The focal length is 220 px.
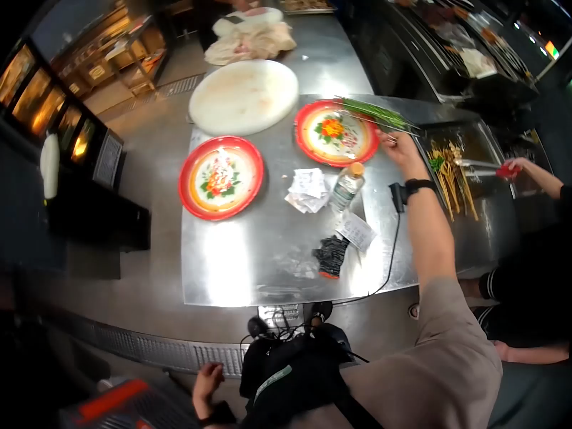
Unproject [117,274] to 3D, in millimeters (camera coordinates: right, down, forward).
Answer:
(-1543, 532, 1503)

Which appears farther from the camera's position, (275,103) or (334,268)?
(275,103)

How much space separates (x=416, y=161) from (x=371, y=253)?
337 mm

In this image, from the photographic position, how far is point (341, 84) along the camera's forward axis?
889mm

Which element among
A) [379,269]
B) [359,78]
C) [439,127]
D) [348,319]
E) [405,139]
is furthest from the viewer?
[348,319]

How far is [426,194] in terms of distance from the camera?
0.384 m

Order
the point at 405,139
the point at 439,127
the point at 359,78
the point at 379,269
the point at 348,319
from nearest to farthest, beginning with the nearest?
the point at 405,139 → the point at 379,269 → the point at 439,127 → the point at 359,78 → the point at 348,319

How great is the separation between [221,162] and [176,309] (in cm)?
129.5

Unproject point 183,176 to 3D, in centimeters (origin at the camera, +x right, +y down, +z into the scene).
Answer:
(-36.9, -13.4, 71.9)

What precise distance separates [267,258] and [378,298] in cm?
124.9

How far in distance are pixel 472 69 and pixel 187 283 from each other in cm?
178.5

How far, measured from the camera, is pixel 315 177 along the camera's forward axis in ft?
2.136

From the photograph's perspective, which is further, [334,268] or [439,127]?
[439,127]

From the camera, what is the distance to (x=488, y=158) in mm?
824

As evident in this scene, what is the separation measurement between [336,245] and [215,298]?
0.419 metres

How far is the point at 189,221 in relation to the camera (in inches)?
28.33

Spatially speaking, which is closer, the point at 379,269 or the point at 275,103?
the point at 379,269

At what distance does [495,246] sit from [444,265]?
2.380 m

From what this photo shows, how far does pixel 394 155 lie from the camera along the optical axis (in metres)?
0.479

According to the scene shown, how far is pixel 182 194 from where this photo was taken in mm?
721

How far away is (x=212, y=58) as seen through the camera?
0.984m

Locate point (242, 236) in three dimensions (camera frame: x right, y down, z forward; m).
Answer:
(-0.140, 0.068, 0.690)

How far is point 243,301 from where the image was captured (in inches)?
25.08
